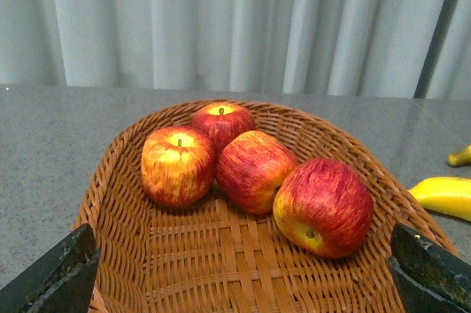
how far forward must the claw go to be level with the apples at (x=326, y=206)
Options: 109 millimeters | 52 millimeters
109 millimeters
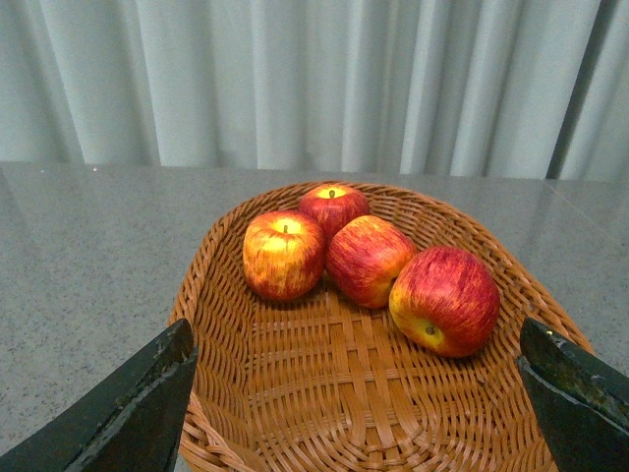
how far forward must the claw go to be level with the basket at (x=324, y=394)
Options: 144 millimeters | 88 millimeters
88 millimeters
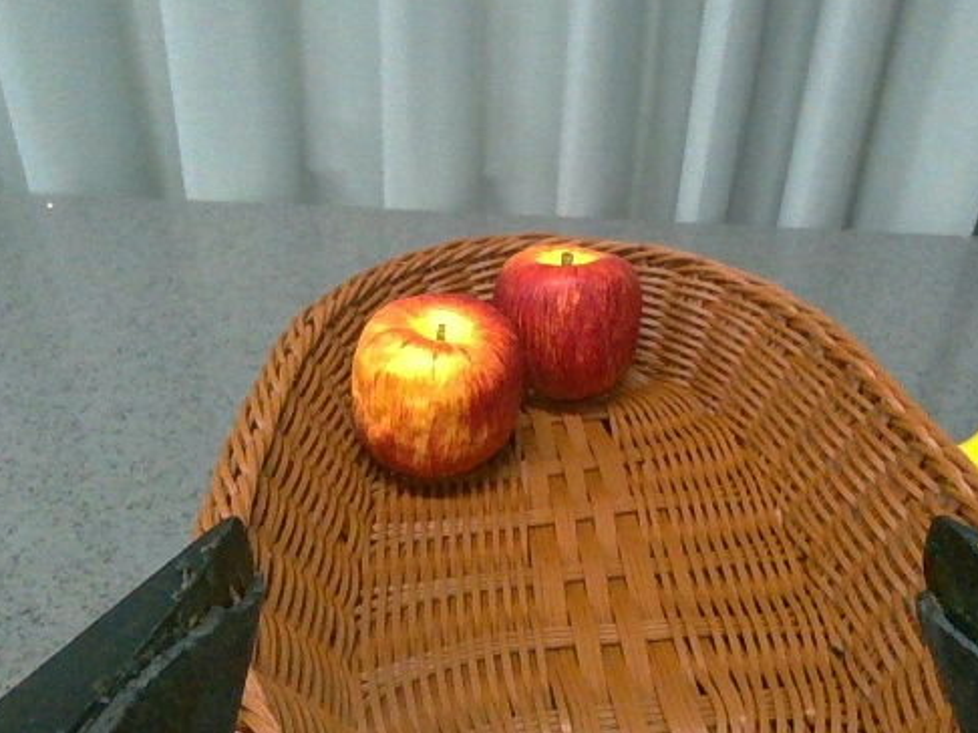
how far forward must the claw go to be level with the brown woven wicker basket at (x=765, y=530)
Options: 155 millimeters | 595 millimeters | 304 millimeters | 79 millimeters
155 millimeters
